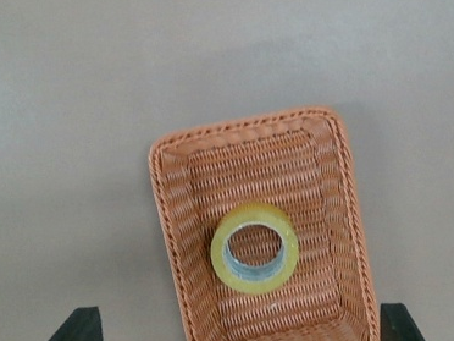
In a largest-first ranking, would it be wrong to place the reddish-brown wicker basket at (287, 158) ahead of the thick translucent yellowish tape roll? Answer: no
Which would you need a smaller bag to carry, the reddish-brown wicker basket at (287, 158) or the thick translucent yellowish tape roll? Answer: the thick translucent yellowish tape roll
